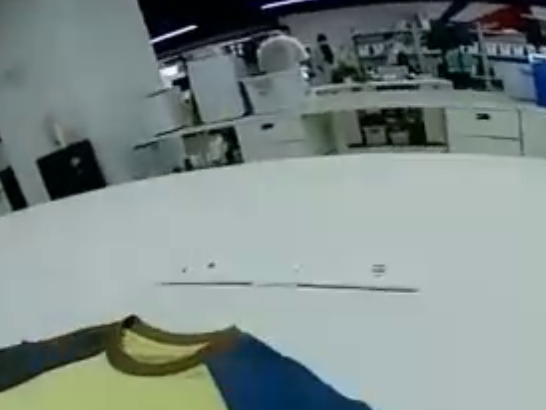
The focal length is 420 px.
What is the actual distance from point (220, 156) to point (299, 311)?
3072 mm

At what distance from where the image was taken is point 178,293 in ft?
1.520

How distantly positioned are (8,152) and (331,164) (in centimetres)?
277.4

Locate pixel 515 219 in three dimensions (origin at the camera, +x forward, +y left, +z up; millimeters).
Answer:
(528, -339, 8)

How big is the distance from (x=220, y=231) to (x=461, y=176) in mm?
458

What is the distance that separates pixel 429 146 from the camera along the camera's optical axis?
4539 mm

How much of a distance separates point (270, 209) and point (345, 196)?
0.129 meters

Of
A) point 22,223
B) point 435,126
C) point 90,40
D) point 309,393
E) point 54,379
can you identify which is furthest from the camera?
point 435,126

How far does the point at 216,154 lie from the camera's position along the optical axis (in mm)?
3378

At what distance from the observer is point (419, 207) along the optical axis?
606mm

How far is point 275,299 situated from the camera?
1.358ft

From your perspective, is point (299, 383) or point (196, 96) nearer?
point (299, 383)

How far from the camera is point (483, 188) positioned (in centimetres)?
67.1

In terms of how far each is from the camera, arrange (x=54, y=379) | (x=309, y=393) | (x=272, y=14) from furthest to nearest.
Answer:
(x=272, y=14) → (x=54, y=379) → (x=309, y=393)

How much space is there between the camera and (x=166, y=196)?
3.115ft

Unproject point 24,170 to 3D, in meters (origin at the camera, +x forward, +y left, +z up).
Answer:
(2.771, 1.788, 0.377)

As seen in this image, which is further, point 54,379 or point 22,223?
point 22,223

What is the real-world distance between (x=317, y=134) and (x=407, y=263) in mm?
2171

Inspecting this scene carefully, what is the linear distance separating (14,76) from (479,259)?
10.098 feet

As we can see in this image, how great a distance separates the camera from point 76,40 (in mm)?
2497

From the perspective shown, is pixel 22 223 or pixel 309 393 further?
pixel 22 223

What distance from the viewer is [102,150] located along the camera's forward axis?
8.572ft

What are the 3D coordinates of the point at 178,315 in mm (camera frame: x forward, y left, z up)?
(412, 97, -113)
